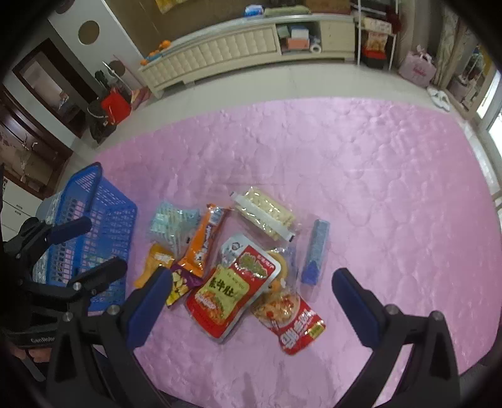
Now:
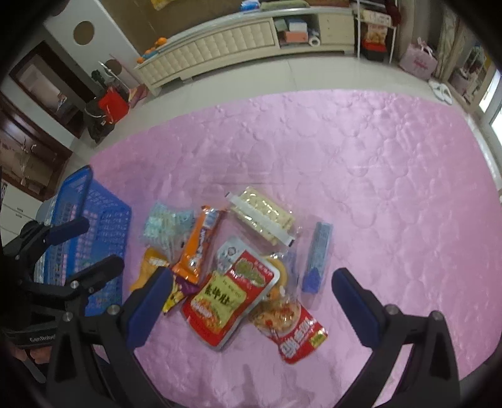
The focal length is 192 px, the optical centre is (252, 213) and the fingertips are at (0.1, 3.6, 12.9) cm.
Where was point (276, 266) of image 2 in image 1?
[277, 260]
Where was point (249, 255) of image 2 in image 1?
[252, 250]
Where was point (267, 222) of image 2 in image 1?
[269, 219]
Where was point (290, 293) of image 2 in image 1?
[290, 285]
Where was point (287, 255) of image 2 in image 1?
[287, 250]
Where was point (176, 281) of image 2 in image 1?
[181, 276]
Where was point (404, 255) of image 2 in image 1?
[397, 253]
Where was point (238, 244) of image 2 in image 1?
[242, 239]
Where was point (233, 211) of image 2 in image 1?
[237, 209]
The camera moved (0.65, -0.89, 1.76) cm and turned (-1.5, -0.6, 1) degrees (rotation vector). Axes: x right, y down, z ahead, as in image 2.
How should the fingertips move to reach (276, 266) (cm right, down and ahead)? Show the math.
Match in image 1: (277, 260)
Lens distortion: small
With the camera's turn undone = (277, 260) rotated by (1.5, 0.6, -1) degrees = (280, 254)
Parallax in y = 254 − 266 = -12 px
Pixels from centre = 254 − 213 = 41 px
Depth = (focal length × move down − pixels from centre × move ahead) / parallax = (192 × (-0.89) − 41 × 1.76) / (-12) = (-170.88 − 72.16) / (-12) = -243.04 / (-12) = 20.3 cm
Right of the camera ≈ 2.6 cm
Down from the camera ≈ 5.8 cm
Offset = (right, down, depth) − fingertips = (2.6, 5.8, 20.3) − (0.1, 3.6, 12.9) = (2.5, 2.2, 7.4) cm
If I closed now, would that point be between the fingertips? no
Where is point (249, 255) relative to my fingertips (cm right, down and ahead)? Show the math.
Match in image 1: (252, 250)
Lens distortion: too large to triangulate
Depth ≈ 20.6 cm
Right of the camera = (x − centre x) × depth / focal length = (249 − 252) × 20.6 / 192 = -0.3 cm
Down from the camera = (y − centre y) × depth / focal length = (255 − 213) × 20.6 / 192 = 4.5 cm
Offset = (right, down, depth) − fingertips = (-0.3, 4.5, 20.6) − (0.1, 3.6, 12.9) = (-0.4, 0.9, 7.7) cm
If I closed now, would that point be between the fingertips? no
